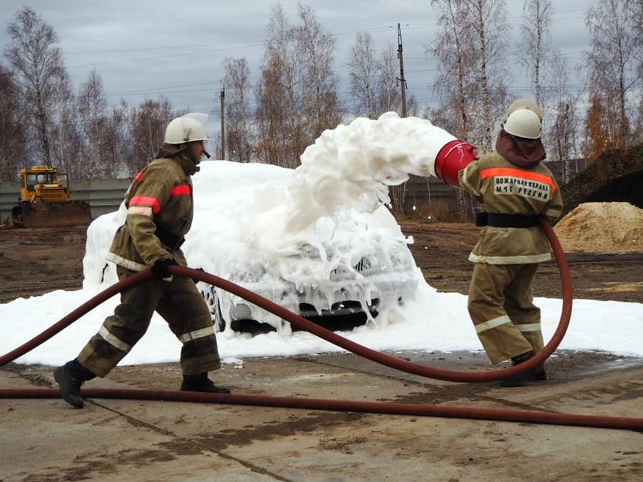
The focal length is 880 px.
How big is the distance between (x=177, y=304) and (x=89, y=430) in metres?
1.09

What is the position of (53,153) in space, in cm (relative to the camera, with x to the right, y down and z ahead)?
(-1667, -543, 5497)

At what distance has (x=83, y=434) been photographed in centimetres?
448

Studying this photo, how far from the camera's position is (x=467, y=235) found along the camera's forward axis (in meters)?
23.4

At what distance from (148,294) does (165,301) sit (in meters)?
0.24

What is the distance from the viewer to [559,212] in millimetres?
5526

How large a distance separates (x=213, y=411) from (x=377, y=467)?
1.50 m

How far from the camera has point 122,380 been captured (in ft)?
19.7

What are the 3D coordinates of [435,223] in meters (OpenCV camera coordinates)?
(3.96, -0.62, 30.90)

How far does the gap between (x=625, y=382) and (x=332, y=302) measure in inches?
101

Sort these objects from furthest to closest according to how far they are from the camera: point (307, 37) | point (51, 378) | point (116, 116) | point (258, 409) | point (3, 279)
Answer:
point (116, 116), point (307, 37), point (3, 279), point (51, 378), point (258, 409)

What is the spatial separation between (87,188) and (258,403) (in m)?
36.1

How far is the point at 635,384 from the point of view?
5.26m

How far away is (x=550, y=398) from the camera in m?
5.00

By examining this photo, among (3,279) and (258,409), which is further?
(3,279)

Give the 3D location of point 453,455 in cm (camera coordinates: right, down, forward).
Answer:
(58, 94, 387)

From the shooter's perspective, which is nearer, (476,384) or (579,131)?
(476,384)

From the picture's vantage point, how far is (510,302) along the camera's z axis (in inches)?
225

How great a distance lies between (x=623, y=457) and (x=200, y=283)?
476 cm

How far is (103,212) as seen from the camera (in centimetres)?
3774

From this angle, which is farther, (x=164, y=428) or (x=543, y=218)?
(x=543, y=218)

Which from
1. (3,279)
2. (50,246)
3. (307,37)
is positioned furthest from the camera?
(307,37)

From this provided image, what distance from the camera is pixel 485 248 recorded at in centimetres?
553
